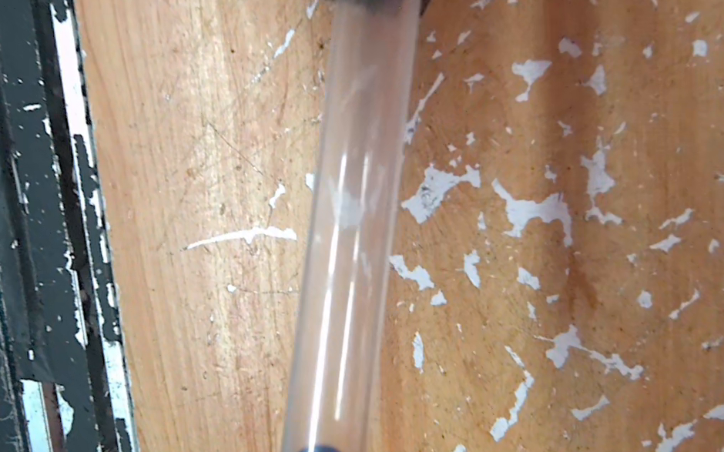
How far into the scene is point (54, 404), counting from the camera? Roughly is fine.
Answer: From the viewpoint of this photo, point (54, 404) is 25 centimetres away.
What distance is point (262, 383) from the camera at? Roughly is fine.
Answer: The range from the camera to point (262, 383) is 23 centimetres.
From where this photo was taken, how far away is point (491, 385)? Roughly is fine.
Answer: Point (491, 385) lies at roughly 22 centimetres from the camera.
I'd like the distance from the camera to point (641, 211). Roughly is fine.
Answer: Measured from the camera, point (641, 211) is 21 centimetres away.
Find the distance between point (262, 383) and point (54, 404). Roughly is fine.
Answer: The vector from point (262, 383) to point (54, 404) has a length of 11 centimetres.
Depth of point (45, 226) from the viewer? Roughly is fine.
Answer: From where the picture was taken, point (45, 226) is about 24 centimetres away.
From this vantage point, how far off is point (152, 321)? Roughly is fine.
Answer: Point (152, 321) lies at roughly 24 centimetres from the camera.
